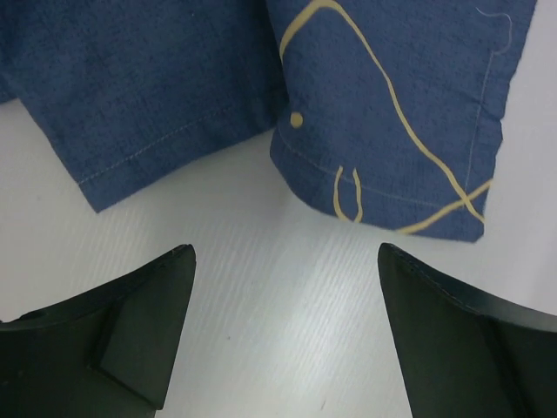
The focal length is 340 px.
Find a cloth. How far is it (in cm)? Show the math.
Pixel: (381, 93)
Opposite edges: (36, 120), (499, 120)
Size in the image = 499 - 36 = 463 px
Physical size ~ 28.0 cm
Distance = focal length * physical size / size in the image = 340 * 28.0 / 463 = 20.6 cm
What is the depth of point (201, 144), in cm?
19.7
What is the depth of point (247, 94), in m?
0.197
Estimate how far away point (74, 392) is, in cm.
6.9
